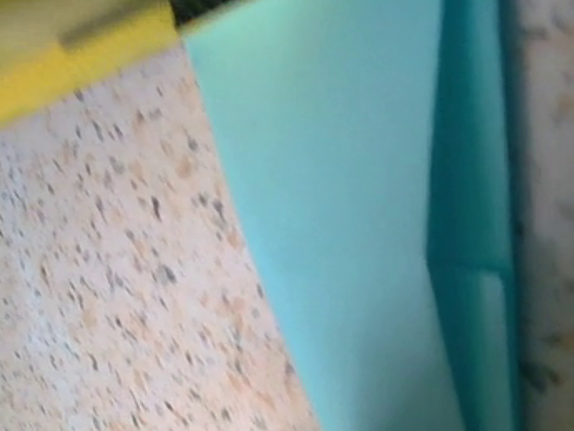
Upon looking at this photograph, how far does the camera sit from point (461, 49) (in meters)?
0.064

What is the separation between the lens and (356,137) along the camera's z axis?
0.249 ft

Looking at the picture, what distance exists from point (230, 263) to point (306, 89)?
3.4 centimetres

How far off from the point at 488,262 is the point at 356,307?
2.0 cm

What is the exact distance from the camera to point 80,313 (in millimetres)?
148

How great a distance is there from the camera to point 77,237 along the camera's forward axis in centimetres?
14.1

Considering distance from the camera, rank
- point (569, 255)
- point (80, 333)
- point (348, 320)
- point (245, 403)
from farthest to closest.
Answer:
point (80, 333)
point (245, 403)
point (348, 320)
point (569, 255)

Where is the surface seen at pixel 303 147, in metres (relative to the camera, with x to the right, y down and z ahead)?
(0.002, -0.008, 0.083)

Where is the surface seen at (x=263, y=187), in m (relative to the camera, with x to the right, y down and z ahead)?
(-0.003, -0.004, 0.090)

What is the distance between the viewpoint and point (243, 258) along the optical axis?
0.100 meters

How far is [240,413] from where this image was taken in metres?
0.109

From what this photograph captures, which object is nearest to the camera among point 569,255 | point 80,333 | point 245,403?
point 569,255

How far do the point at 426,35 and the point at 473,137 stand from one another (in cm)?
1.1

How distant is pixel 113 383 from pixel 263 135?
0.081m

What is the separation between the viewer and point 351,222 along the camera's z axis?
79mm

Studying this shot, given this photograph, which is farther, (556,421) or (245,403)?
(245,403)

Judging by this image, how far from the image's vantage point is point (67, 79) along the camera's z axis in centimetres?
8.1

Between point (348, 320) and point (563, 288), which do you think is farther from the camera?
point (348, 320)

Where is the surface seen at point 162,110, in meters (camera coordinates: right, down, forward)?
(-0.019, -0.016, 0.108)

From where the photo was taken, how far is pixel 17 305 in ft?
0.579
